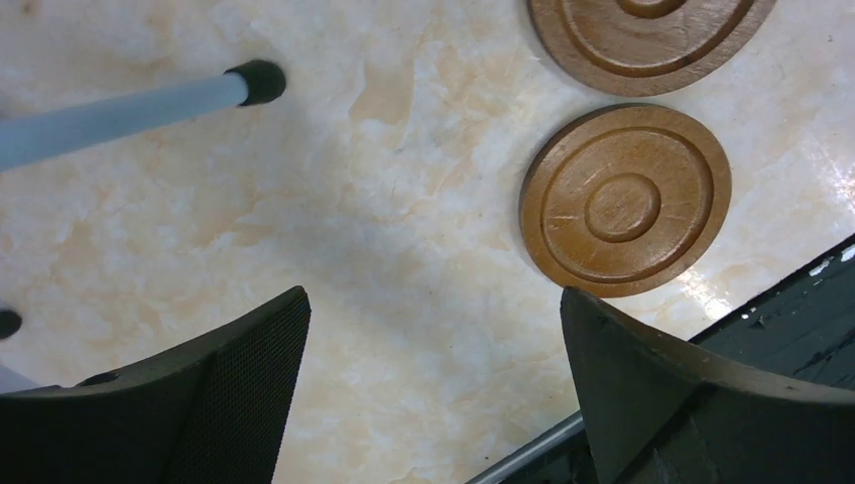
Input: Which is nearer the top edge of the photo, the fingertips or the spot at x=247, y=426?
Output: The fingertips.
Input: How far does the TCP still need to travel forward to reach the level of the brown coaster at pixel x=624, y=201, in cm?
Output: 8.7cm.
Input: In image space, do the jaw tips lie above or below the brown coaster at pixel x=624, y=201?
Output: Below.
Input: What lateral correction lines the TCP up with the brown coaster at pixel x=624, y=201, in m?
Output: 0.102m to the right.
